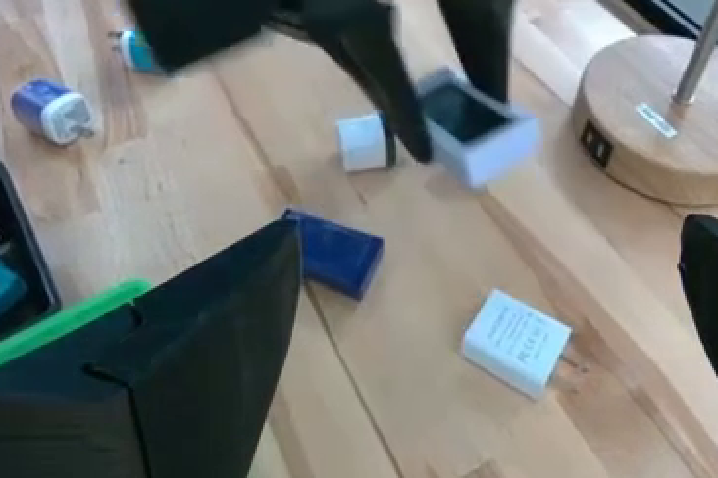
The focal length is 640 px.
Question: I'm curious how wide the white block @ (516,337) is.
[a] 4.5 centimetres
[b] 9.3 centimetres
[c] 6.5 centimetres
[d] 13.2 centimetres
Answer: [a]

